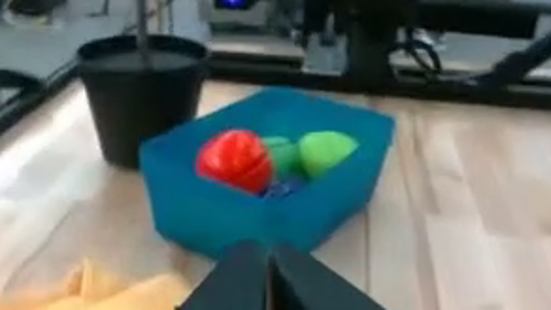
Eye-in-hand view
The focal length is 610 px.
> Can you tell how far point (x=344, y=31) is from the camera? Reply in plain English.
From where the picture was taken, point (x=344, y=31) is about 76.8 centimeters away.
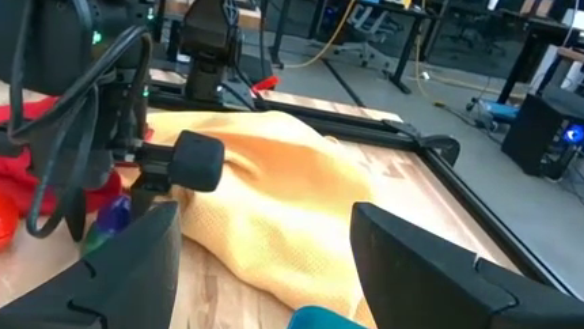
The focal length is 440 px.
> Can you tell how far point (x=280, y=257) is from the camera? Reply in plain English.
From where the picture was taken, point (x=280, y=257) is about 38.6 centimeters away.
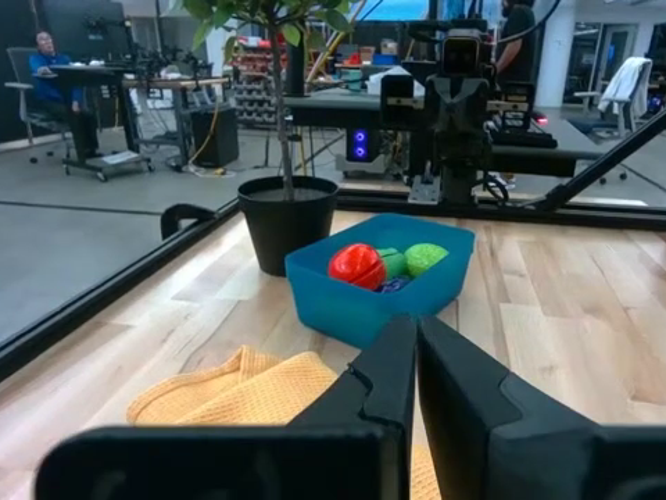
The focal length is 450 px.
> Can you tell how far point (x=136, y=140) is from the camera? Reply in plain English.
From where the picture was taken, point (x=136, y=140) is about 400.6 centimeters away.
